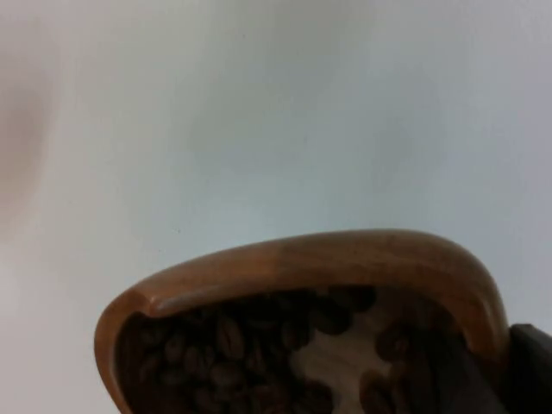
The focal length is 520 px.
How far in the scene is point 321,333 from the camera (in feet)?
0.407

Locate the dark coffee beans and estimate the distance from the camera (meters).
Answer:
(226, 351), 0.126 meters

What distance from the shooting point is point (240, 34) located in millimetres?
347

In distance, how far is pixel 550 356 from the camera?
4.06 inches

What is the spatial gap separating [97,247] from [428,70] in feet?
0.819

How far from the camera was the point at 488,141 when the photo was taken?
1.155 ft

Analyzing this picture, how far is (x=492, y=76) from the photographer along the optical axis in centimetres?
35.0

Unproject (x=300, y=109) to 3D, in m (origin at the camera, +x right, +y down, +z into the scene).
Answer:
(0.017, -0.075, 0.350)

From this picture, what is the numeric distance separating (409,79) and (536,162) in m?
0.101

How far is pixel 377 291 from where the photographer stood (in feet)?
0.385

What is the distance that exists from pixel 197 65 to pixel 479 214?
8.33 inches

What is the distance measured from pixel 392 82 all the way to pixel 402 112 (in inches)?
0.82

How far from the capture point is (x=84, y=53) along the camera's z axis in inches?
13.64

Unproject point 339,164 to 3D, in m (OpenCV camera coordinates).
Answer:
(0.043, -0.039, 0.352)

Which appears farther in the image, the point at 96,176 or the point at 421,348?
the point at 96,176

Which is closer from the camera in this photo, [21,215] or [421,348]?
[421,348]

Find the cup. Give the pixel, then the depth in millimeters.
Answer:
(301, 268), 110 millimeters

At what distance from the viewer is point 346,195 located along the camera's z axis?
0.353m
